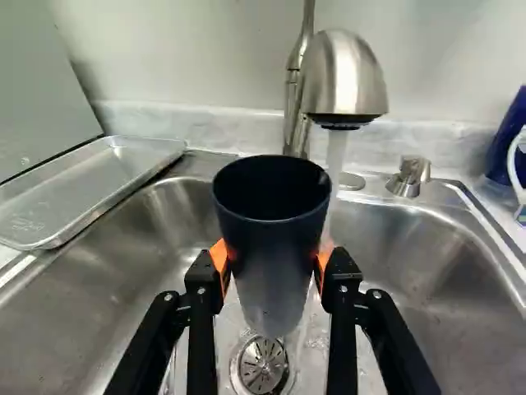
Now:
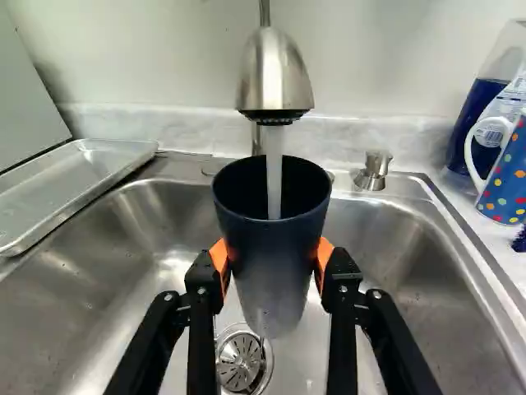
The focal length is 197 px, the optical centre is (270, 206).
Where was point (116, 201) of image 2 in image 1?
[148, 198]
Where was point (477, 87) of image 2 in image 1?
[522, 94]
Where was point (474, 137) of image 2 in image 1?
[518, 145]
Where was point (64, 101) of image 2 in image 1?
[97, 98]
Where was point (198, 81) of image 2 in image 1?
[229, 82]
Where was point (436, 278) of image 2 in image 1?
[476, 291]
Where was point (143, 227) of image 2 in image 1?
[170, 224]
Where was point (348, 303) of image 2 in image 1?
on the gripper
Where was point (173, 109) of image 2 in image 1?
[202, 109]
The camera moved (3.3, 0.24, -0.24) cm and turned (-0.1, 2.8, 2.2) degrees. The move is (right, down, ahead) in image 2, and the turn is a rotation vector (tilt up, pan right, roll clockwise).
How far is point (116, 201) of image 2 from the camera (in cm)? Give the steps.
Same point in image 1: (148, 198)
Lens distortion: small
Corrected for the turn = (148, 198) rotated by (0.1, -2.8, -2.2) degrees = (134, 202)
Parallax in x = 134 - 116 = 18 px
Pixels from centre = 134 - 270 = -136 px
Depth = (focal length * move right - pixels from centre * move ahead) / parallax = (197 * 3.3 - (-136) * (-0.24)) / 18 = (650.1 - 32.64) / 18 = 617.46 / 18 = 34.3 cm
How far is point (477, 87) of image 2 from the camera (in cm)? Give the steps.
Same point in image 1: (522, 94)
Lens distortion: too large to triangulate
Depth: about 27.3 cm
